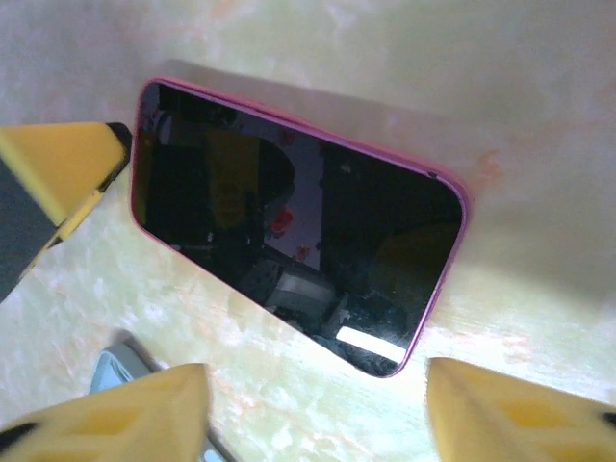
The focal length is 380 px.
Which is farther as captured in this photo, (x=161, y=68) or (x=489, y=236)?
(x=161, y=68)

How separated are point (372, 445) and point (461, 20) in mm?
158

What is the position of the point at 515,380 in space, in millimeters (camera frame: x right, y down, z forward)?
(42, 31, 76)

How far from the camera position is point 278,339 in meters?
0.167

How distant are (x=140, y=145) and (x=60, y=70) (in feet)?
0.300

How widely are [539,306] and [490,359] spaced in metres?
0.024

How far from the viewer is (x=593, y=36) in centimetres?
9.8

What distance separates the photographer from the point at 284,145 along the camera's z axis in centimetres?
13.8

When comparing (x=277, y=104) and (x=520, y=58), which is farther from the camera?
(x=277, y=104)

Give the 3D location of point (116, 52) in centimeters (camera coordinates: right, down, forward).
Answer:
(-9.8, -9.1, 18.8)

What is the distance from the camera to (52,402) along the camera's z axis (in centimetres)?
28.8

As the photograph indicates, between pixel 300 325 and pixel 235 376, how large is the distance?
2.40 inches

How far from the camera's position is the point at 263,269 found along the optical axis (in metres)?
0.152

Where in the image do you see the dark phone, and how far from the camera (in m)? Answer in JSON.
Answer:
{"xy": [294, 226], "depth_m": 0.142}

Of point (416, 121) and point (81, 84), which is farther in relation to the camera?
point (81, 84)

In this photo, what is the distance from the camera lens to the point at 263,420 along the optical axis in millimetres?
180

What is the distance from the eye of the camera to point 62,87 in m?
0.215

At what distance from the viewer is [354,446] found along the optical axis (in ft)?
0.514
